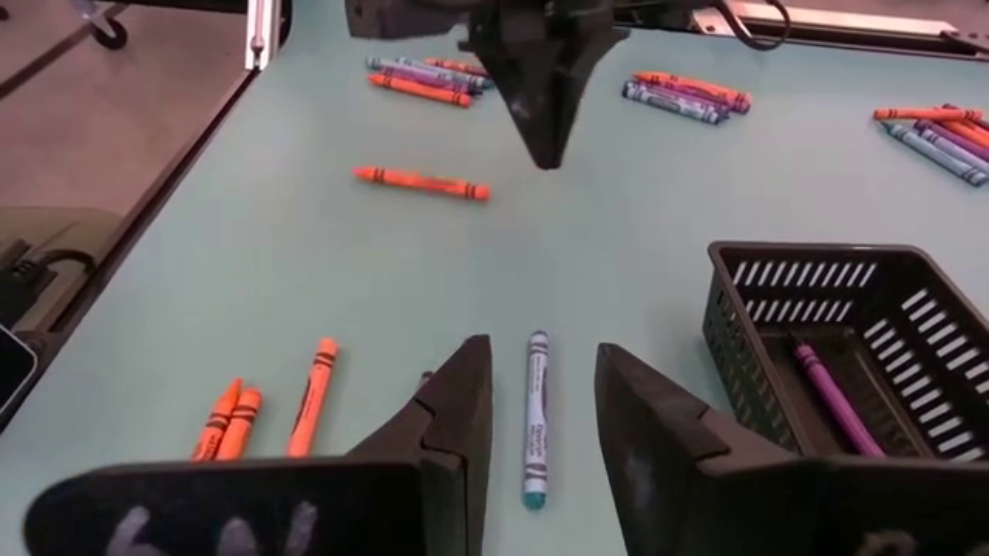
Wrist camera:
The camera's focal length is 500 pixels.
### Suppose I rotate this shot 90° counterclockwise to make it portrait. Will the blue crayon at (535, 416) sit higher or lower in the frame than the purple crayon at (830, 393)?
lower

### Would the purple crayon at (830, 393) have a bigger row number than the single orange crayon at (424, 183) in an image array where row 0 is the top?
yes

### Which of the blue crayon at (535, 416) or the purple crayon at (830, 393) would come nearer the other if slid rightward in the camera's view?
the blue crayon

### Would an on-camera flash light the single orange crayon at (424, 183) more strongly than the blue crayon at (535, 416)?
no

